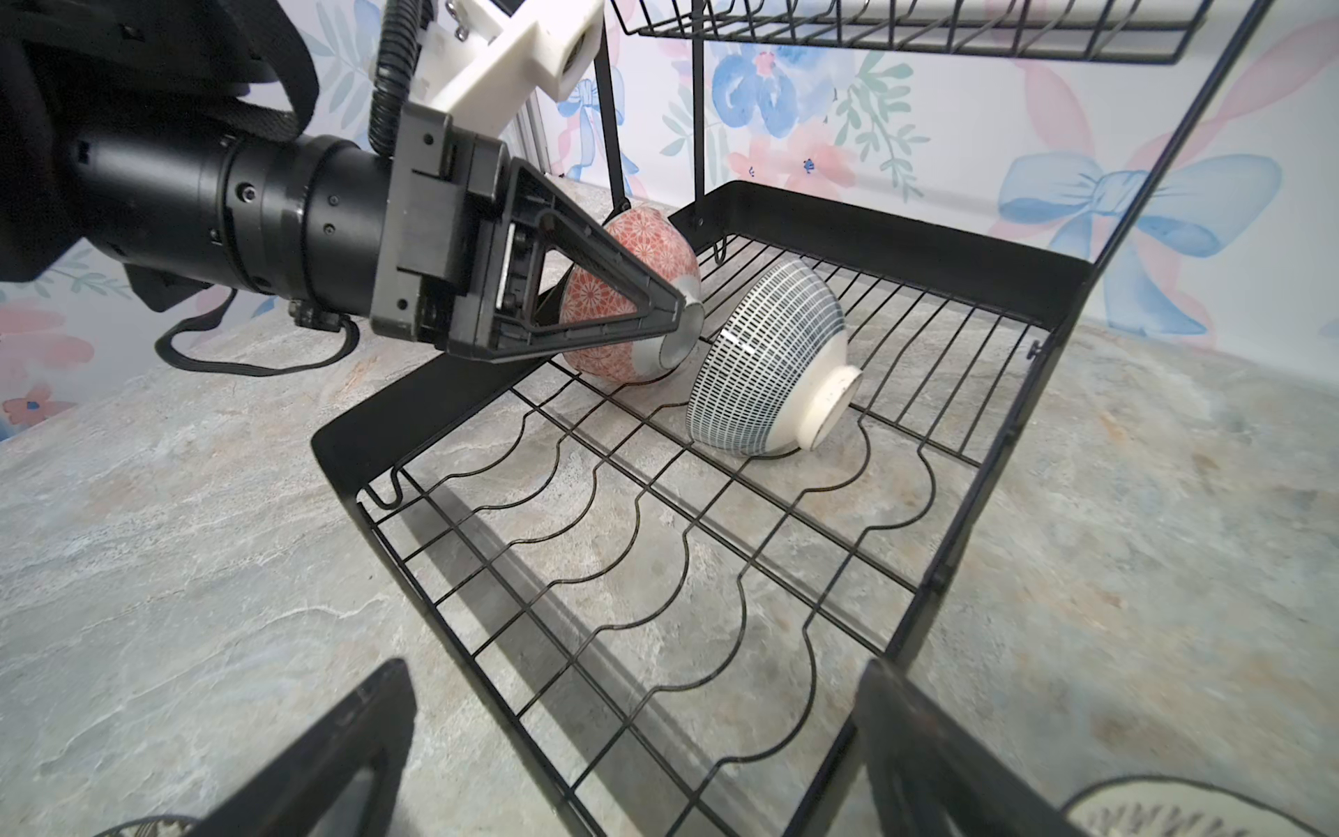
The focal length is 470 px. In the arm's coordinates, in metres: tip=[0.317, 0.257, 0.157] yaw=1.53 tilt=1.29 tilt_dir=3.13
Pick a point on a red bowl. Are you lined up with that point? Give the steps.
Red bowl: at (598, 300)
Where the gripper would land if it went straight down: (674, 827)
Gap right in the image ≈ -0.033 m
Gap up in the image ≈ 0.217 m
Image right, in the arm's axes = (cos(yaw), sin(yaw)) = (cos(1.53), sin(1.53)) = (0.041, 0.999)
Image up, in the arm's axes = (-sin(yaw), cos(yaw)) = (-0.999, 0.041)
Move = gap right · image right + gap up · image up = -0.033 · (0.041, 0.999) + 0.217 · (-0.999, 0.041) = (-0.218, -0.024) m
Goal = tip + move = (0.317, 0.257) + (-0.218, -0.024) = (0.099, 0.233) m
Length of the move = √((-0.218)² + (-0.024)²) = 0.219 m
Lined up (within 0.02 m)? 0.219 ≥ 0.02, so no
